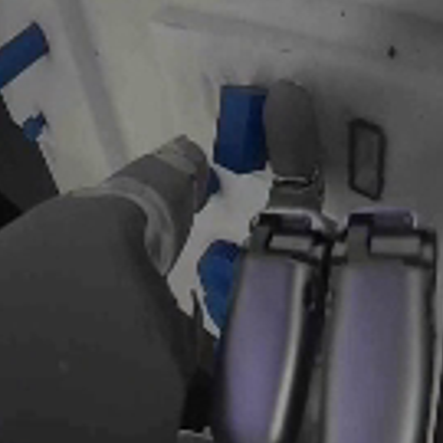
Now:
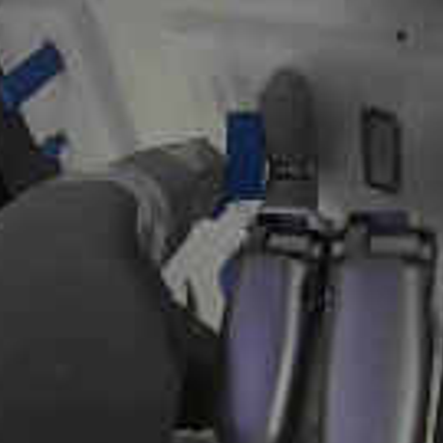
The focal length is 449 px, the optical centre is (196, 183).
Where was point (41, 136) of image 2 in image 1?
[21, 117]
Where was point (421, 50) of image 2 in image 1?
[411, 68]
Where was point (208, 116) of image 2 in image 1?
[195, 112]
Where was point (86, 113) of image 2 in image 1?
[70, 97]
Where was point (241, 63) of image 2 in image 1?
[232, 64]
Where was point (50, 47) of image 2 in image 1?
[35, 29]
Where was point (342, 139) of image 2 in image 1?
[329, 145]
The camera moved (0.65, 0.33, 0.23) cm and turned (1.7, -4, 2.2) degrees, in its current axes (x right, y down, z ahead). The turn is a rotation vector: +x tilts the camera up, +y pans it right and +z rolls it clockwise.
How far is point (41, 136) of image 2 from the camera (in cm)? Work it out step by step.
Same point in image 1: (21, 117)
Lens distortion: too large to triangulate
Estimated depth ≈ 32.9 cm
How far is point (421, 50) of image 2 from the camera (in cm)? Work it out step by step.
Same point in image 1: (411, 68)
Lens distortion: too large to triangulate
Estimated depth ≈ 10.2 cm
